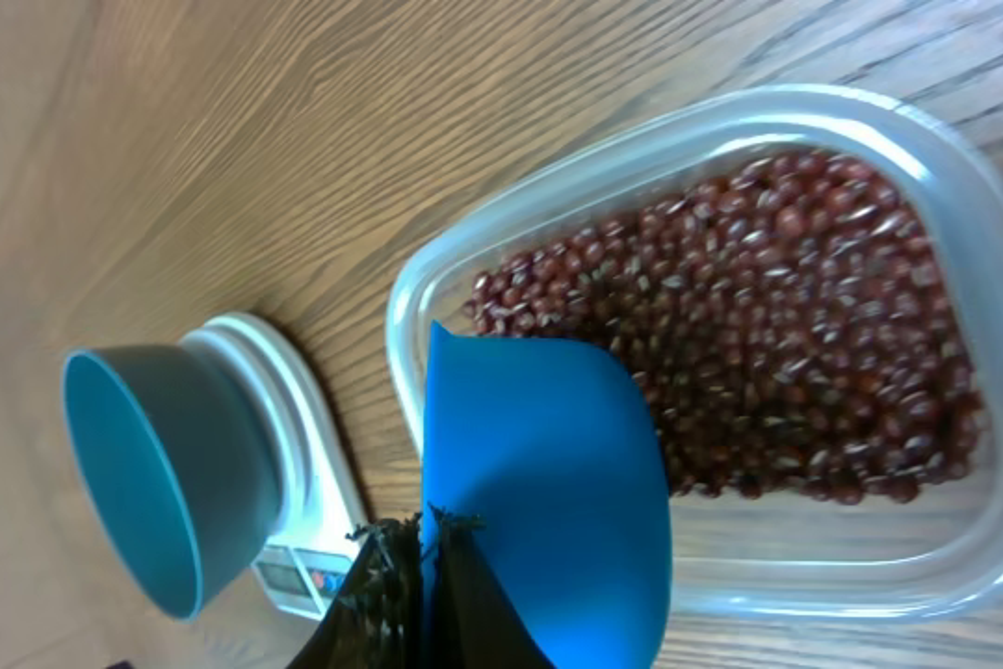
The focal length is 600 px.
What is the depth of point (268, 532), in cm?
35.2
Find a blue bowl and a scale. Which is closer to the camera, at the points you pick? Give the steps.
Blue bowl: at (164, 424), depth: about 29.4 cm
Scale: at (307, 556), depth: about 39.6 cm
Compare the depths: 29.4 < 39.6
Closer to the camera: blue bowl
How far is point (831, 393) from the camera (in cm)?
15.3
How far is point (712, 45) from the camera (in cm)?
18.1
